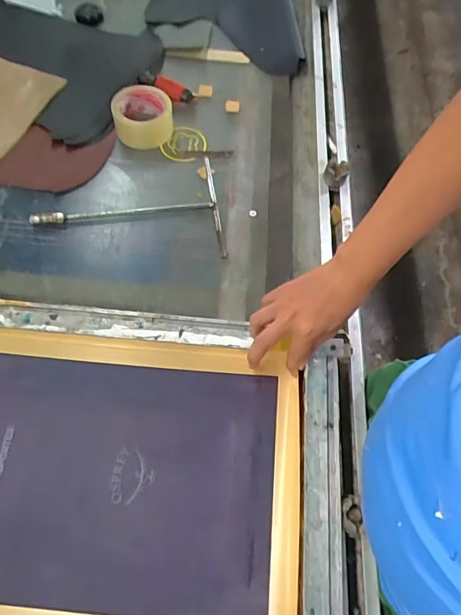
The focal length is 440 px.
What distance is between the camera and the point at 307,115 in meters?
0.80

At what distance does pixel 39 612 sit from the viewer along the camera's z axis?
44.3cm

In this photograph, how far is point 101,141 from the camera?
723 millimetres

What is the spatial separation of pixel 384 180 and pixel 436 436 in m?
1.72

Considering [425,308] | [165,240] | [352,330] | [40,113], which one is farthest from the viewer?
[425,308]

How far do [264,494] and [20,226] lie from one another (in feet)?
1.67

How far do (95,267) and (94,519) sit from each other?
0.34 metres

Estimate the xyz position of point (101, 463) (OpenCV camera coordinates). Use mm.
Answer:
(-150, 181, 510)

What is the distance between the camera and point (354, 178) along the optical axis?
171.3cm

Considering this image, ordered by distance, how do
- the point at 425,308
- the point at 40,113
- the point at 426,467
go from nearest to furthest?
the point at 426,467
the point at 40,113
the point at 425,308

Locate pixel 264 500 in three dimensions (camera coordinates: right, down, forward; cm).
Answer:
(3.8, 21.9, 49.7)

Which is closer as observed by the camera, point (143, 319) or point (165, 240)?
point (143, 319)

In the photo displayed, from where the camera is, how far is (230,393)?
0.55 m

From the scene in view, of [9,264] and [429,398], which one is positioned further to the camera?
[9,264]

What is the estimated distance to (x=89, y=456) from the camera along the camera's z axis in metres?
0.51

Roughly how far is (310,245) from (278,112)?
0.99 m

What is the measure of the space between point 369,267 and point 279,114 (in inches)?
47.25

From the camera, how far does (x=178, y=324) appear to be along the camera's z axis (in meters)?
0.56

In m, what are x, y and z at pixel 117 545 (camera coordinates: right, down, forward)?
(-0.121, 0.256, 0.472)

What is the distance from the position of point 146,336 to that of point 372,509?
1.062 feet

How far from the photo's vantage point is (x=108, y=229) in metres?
0.66

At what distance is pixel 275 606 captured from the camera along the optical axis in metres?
0.46

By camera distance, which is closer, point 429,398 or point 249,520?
point 429,398
